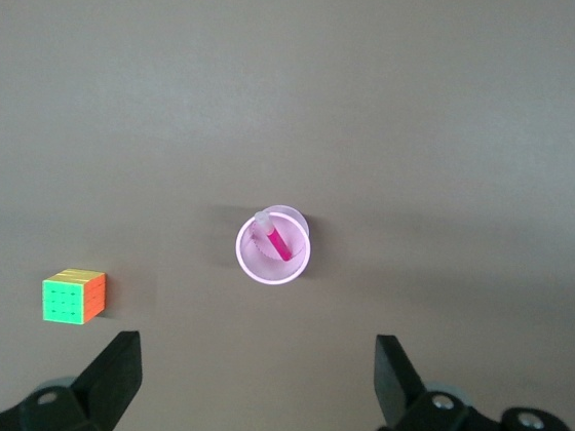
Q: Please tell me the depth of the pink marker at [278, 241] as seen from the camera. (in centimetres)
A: Approx. 51.7 centimetres
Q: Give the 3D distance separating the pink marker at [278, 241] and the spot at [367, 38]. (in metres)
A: Approx. 0.297 metres
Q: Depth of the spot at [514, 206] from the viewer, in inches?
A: Approx. 21.7 inches
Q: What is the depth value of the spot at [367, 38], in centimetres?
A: Approx. 53.1 centimetres
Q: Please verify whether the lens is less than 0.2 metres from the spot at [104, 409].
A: Yes
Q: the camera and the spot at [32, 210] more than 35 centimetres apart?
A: Yes
